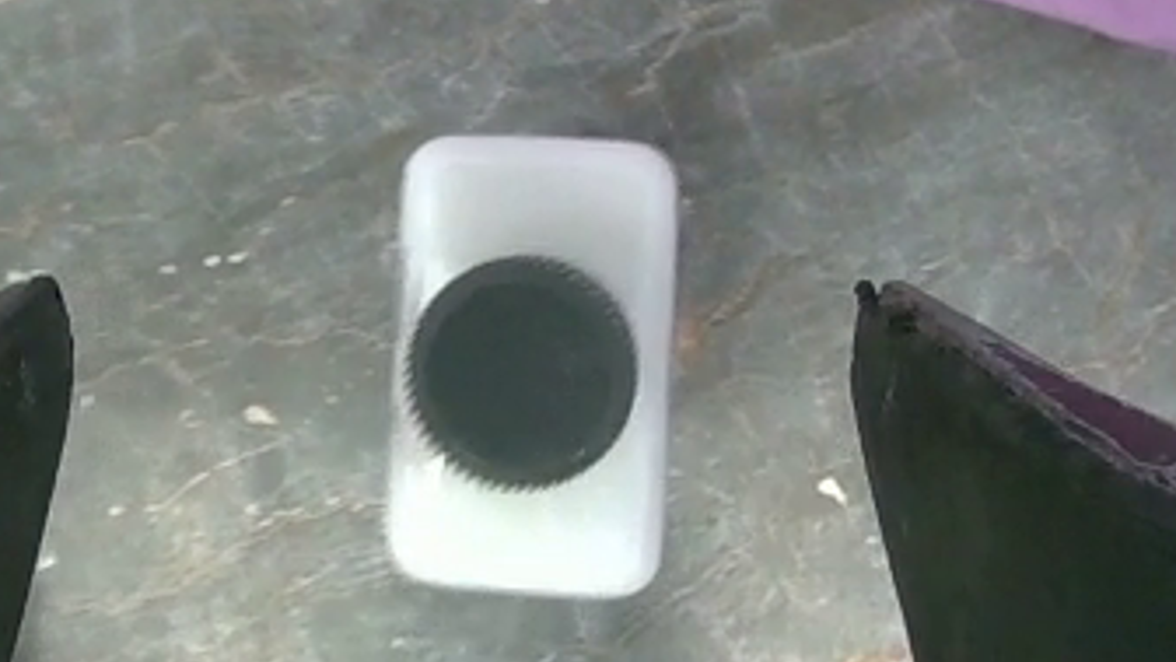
| the white bottle at column 537, row 239 width, estimated | 1.7 in |
| approx. length of the white bottle at column 537, row 239 | 2.9 in |
